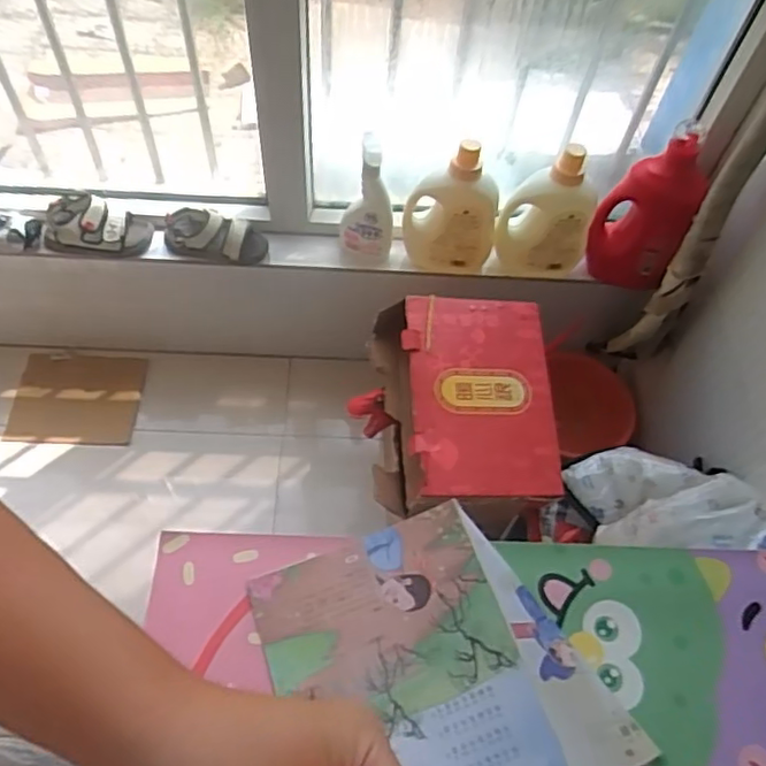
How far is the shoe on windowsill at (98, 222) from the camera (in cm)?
131.1
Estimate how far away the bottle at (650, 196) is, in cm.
128.9
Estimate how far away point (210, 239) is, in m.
1.30
